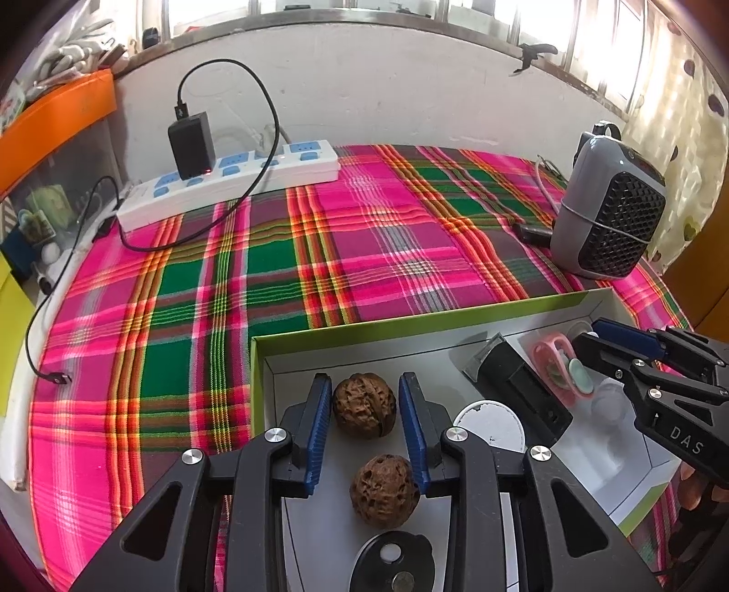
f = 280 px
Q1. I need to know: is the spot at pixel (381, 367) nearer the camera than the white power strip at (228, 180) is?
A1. yes

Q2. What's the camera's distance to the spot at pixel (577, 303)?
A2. about 0.151 m

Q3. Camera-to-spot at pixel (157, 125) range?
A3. about 0.274 m

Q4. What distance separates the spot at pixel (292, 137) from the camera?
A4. about 0.359 m

